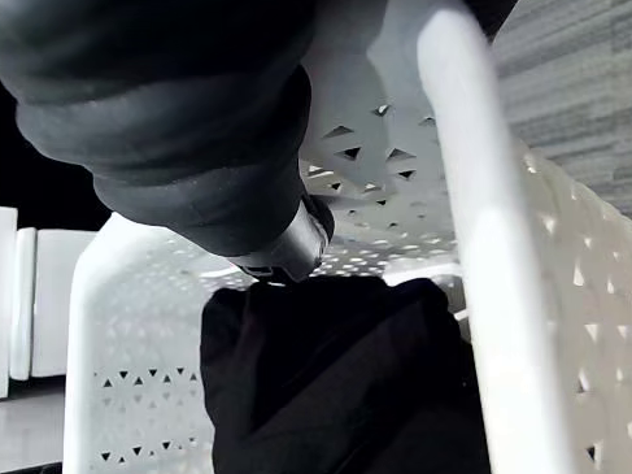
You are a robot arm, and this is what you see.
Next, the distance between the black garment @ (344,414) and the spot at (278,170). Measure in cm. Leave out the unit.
10.8
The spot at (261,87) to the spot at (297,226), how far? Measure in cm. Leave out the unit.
4.9
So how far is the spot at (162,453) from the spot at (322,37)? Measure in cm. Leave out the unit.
23.3
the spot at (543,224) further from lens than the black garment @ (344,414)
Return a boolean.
False
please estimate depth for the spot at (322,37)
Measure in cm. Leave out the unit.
6.6
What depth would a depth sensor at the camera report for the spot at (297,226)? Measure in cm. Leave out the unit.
9.8
